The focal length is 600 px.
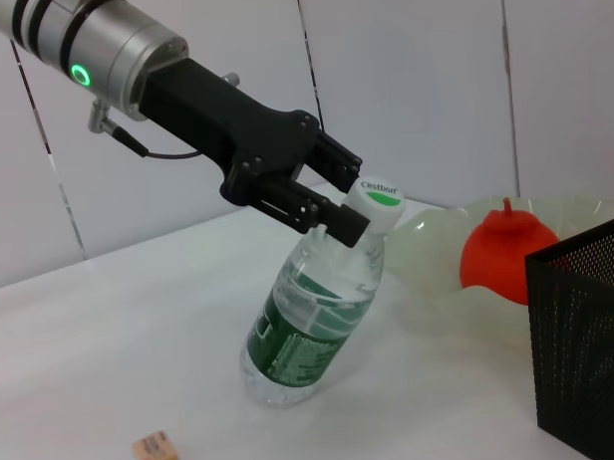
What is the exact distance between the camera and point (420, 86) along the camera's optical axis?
28.95 inches

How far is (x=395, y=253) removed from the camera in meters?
0.532

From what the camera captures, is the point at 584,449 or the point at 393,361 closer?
the point at 584,449

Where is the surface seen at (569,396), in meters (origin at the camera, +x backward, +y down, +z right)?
(-0.325, 0.089, 0.140)

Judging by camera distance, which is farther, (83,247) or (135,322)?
(83,247)

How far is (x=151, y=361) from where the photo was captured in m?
0.533

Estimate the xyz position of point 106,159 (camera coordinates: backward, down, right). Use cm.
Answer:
(-85.2, -9.9, -28.1)

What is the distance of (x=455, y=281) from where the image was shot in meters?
0.542

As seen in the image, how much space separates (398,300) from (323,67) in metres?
0.482

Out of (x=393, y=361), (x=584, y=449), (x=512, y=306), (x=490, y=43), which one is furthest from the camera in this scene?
(x=490, y=43)

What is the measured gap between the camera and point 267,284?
64.7 cm

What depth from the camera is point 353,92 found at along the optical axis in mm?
867

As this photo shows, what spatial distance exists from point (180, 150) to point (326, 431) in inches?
23.27

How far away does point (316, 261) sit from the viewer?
1.194 ft

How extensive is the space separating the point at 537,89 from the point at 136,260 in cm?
53.5

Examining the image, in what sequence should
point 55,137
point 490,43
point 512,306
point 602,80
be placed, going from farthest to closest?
point 55,137, point 490,43, point 602,80, point 512,306

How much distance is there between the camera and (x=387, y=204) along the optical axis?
0.355 m

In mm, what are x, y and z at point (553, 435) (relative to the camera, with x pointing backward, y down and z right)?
(-348, 118, 141)

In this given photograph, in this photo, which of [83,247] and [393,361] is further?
[83,247]

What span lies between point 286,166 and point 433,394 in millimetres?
189

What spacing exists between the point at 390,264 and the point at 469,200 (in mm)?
256

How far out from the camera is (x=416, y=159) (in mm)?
793

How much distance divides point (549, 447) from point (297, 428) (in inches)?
6.13
